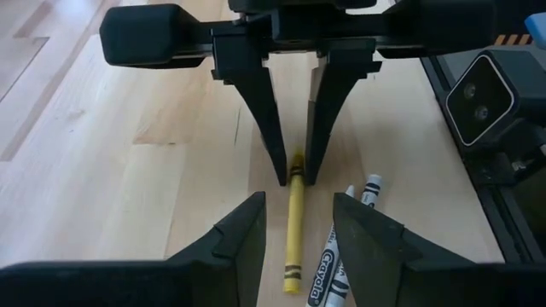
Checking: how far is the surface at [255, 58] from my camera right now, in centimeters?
13.7 centimeters
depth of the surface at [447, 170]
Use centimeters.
17.5 centimeters
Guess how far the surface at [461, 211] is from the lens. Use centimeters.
16.0 centimeters
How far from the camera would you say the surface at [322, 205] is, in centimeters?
16.6 centimeters
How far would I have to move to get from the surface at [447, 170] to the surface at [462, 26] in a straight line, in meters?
0.088 meters
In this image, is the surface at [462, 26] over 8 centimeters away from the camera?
yep
